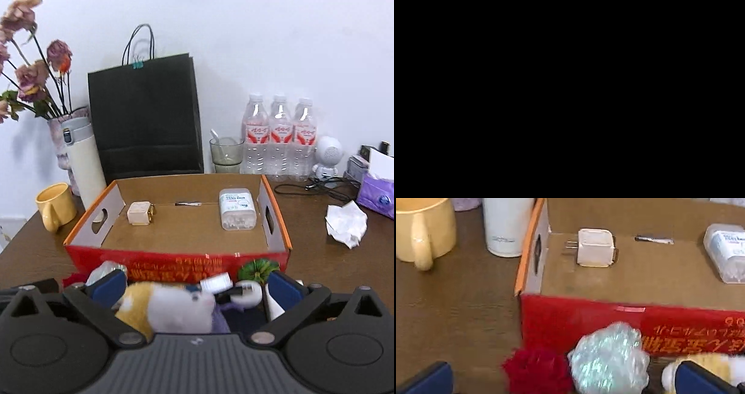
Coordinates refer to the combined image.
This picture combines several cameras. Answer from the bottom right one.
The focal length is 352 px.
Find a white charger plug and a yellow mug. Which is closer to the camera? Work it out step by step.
White charger plug: at (595, 248), depth ≈ 42.6 cm
Yellow mug: at (421, 225), depth ≈ 38.5 cm
Depths: 38.5 < 42.6
Answer: yellow mug
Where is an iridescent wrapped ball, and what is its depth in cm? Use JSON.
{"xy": [611, 366], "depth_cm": 26.7}
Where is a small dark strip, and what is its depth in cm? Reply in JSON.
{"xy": [654, 239], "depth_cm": 49.9}
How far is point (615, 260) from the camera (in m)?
0.45
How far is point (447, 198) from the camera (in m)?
0.42
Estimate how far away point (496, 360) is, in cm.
32.4
